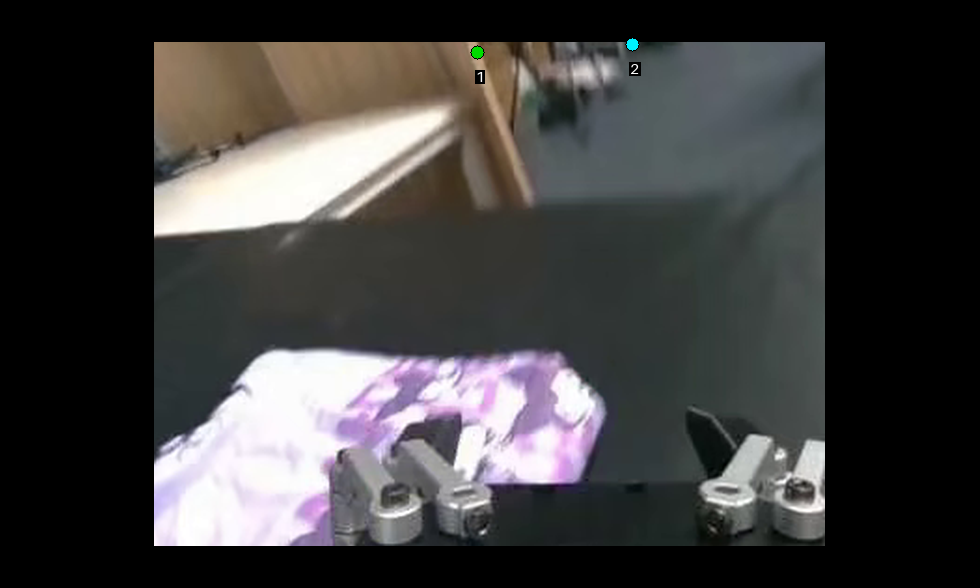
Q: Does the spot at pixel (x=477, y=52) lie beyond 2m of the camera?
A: No.
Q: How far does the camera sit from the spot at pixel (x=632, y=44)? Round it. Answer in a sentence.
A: The spot at pixel (x=632, y=44) lies at roughly 3.6m from the camera.
